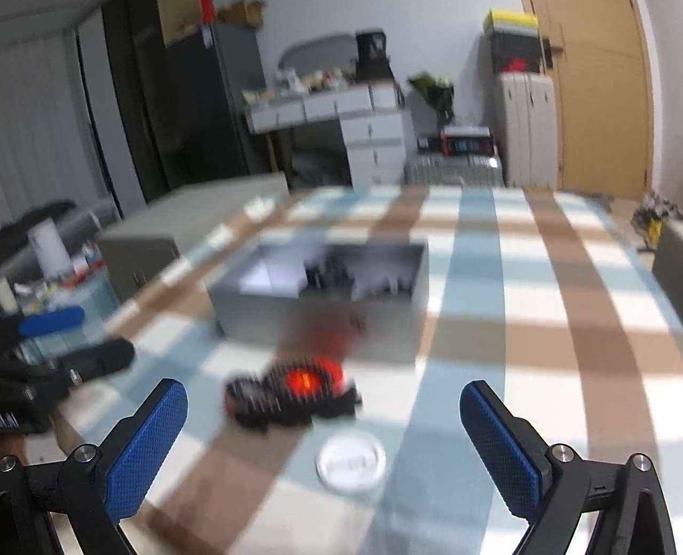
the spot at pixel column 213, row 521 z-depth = 146 mm
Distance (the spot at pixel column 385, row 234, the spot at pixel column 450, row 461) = 350 mm
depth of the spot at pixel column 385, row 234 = 472 mm
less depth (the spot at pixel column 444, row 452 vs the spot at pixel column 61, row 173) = the spot at pixel column 444, row 452
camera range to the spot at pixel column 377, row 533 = 135 mm
